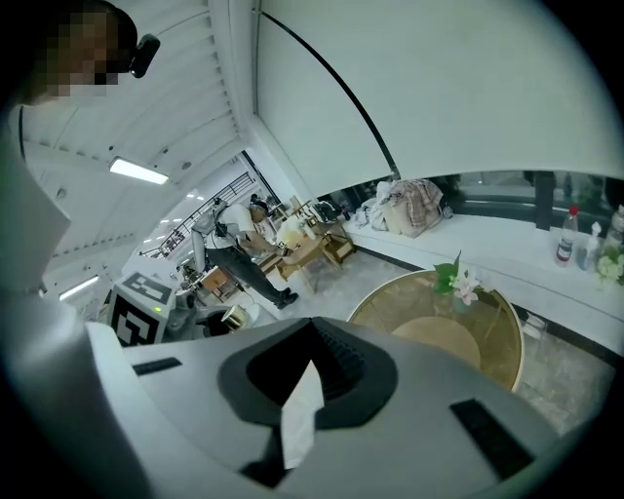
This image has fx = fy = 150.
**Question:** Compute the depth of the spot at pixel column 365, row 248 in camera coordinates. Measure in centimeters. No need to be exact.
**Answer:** 163 cm

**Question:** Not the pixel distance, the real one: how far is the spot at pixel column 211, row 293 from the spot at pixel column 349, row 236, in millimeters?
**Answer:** 4044 mm

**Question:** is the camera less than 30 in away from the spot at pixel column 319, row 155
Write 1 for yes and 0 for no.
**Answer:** 0

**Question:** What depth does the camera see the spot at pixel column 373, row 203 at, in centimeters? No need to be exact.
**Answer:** 139 cm

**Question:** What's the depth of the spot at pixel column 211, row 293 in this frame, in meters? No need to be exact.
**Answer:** 3.58 m

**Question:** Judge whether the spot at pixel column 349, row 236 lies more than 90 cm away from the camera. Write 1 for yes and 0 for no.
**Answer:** 1

